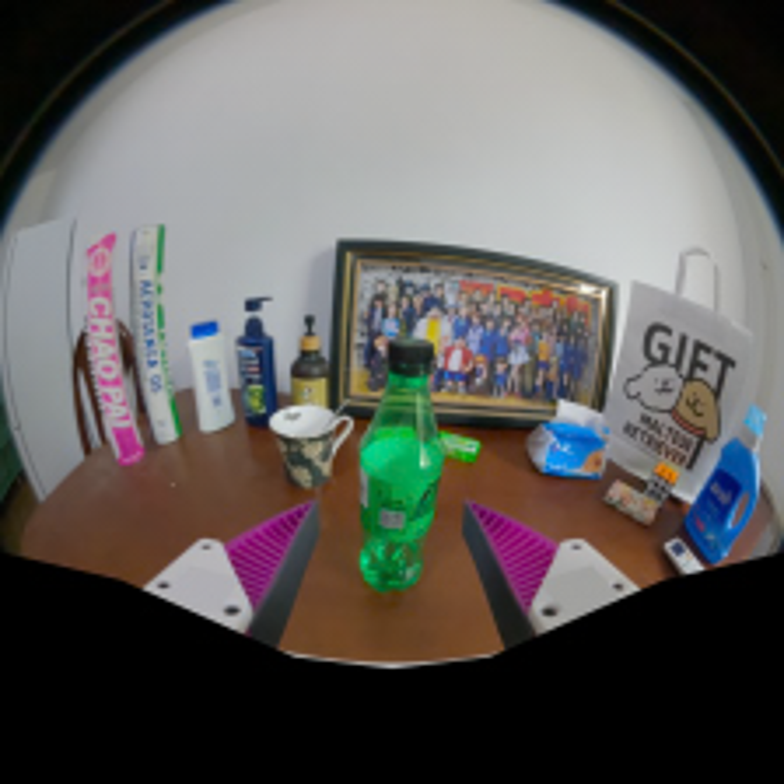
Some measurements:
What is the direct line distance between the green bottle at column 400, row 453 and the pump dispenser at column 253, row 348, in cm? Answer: approximately 40.1 cm
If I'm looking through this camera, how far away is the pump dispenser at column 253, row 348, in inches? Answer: approximately 19.5 in
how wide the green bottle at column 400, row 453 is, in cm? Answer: approximately 5.7 cm
